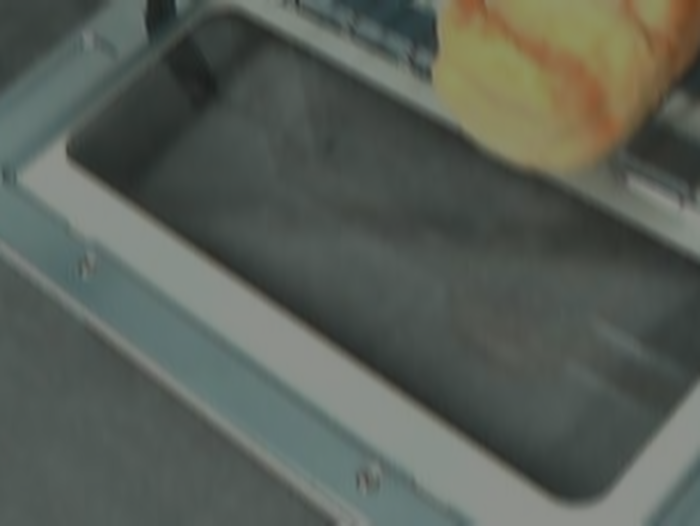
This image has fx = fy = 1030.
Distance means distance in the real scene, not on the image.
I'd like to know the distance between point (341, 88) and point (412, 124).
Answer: Around 3.5 centimetres.
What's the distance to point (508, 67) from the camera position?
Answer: Around 25.6 centimetres.
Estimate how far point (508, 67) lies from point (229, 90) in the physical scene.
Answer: Around 18.6 centimetres.
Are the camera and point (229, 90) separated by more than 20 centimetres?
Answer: Yes.
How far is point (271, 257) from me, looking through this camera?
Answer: Around 37.2 centimetres.
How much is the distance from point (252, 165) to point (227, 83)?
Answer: Around 4.4 centimetres.
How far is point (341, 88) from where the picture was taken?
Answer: Around 41.3 centimetres.
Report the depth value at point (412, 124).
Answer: Around 39.8 centimetres.
